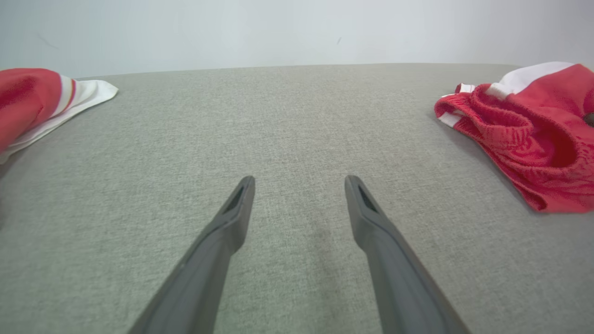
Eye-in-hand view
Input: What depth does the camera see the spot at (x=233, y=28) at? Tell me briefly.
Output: 0.42 metres, roughly.
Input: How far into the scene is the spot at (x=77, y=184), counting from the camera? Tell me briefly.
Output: About 0.15 metres from the camera.
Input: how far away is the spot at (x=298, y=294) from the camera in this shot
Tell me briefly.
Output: About 0.12 metres.
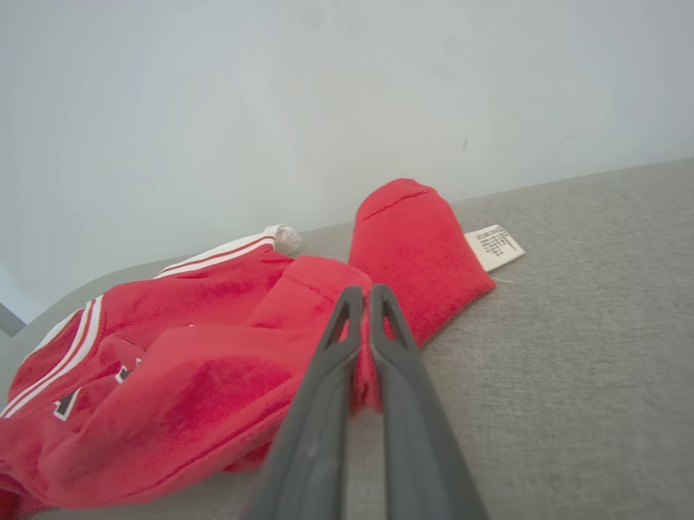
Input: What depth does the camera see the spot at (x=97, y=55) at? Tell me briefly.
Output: 0.49 metres, roughly.
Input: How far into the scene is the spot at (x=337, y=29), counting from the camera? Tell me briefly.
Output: About 0.38 metres from the camera.
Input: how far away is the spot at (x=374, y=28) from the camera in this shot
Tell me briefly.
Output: About 0.37 metres.
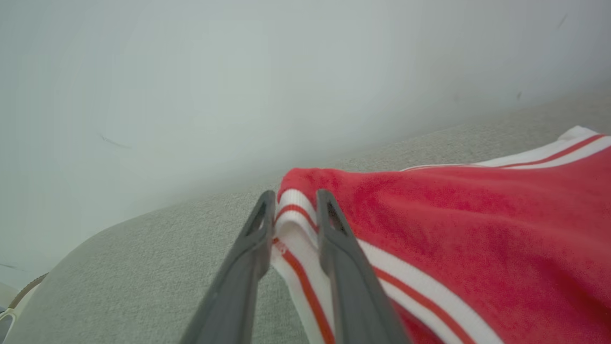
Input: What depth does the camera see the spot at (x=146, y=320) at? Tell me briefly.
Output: 0.13 metres, roughly.
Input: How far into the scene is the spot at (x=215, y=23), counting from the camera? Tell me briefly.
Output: About 0.23 metres from the camera.
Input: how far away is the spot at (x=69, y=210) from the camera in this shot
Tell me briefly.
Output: About 0.34 metres.
